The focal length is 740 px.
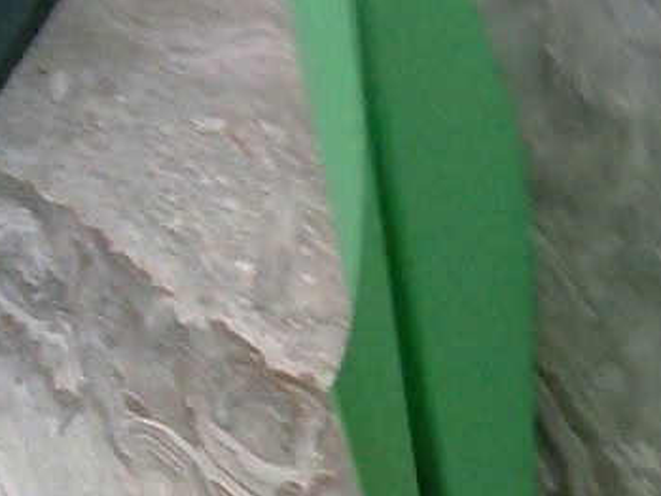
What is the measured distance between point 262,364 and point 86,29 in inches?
5.37

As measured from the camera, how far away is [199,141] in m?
0.216

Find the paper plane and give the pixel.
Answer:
(446, 239)

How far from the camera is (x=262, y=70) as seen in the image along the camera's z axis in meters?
0.202

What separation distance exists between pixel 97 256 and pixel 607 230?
166 millimetres

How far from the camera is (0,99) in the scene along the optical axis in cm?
29.4

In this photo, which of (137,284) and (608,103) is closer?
(608,103)

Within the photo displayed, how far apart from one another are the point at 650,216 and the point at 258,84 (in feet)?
0.366

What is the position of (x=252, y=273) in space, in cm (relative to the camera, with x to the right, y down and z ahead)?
(-2.0, 0.7, 19.7)

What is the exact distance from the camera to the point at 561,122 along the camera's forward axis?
144mm

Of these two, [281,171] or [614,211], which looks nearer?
[614,211]

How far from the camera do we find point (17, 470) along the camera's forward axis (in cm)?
26.6

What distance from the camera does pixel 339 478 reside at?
0.561 ft

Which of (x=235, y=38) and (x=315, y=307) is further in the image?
(x=235, y=38)

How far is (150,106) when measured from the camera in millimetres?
232

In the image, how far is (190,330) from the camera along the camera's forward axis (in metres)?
0.211

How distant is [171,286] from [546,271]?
116 millimetres

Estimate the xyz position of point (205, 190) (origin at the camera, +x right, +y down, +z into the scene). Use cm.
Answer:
(-3.4, -1.5, 21.2)
